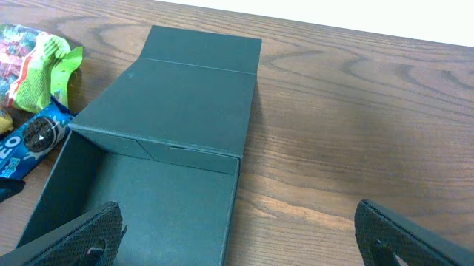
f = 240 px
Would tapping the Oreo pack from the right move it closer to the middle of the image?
no
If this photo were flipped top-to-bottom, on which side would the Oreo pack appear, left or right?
left
